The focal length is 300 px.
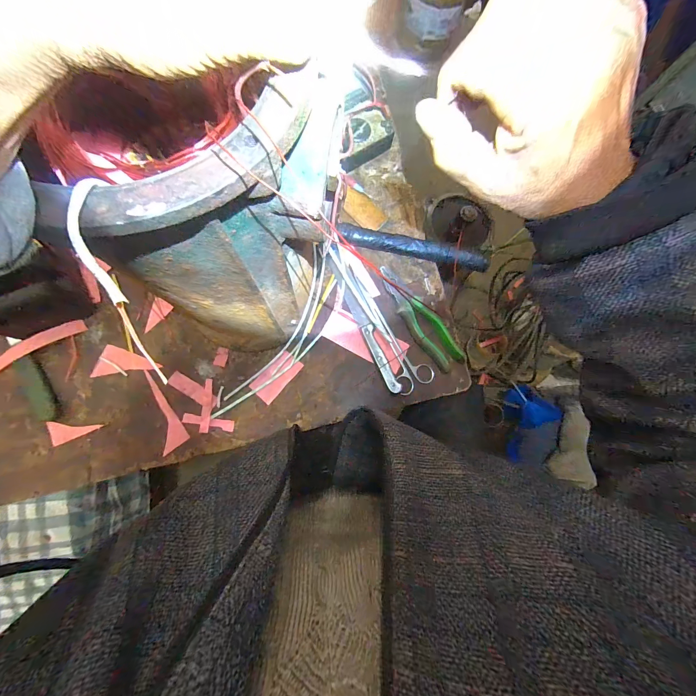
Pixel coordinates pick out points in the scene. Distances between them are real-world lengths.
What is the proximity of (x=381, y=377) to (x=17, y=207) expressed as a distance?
0.40 metres

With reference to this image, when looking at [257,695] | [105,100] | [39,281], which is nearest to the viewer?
[257,695]

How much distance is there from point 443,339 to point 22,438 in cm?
61.9

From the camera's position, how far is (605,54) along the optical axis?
0.14 meters

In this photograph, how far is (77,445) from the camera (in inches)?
16.81

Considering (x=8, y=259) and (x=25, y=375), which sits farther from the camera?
(x=25, y=375)

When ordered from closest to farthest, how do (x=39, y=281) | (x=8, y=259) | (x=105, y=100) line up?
(x=8, y=259) → (x=105, y=100) → (x=39, y=281)

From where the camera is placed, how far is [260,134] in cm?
14.6

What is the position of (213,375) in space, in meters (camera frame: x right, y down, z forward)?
(-0.203, 0.041, 0.454)

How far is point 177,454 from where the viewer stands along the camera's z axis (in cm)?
43.7

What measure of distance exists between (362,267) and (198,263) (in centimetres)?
32.0

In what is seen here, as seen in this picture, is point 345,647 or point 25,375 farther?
point 25,375

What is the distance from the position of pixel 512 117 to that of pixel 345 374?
361 millimetres

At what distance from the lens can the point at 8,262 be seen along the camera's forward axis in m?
0.12

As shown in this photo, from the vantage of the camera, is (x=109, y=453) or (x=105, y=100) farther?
(x=109, y=453)

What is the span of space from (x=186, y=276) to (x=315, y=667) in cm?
25.4

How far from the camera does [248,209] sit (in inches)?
7.44

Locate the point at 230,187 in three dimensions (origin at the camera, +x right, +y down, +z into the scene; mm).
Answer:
(-56, -77, 144)

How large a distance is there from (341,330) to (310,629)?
1.183ft

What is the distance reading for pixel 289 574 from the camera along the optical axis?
20.7 cm

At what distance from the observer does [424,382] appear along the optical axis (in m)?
0.47

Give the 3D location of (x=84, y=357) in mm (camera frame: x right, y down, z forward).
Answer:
(-386, 14, 440)

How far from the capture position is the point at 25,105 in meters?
0.11
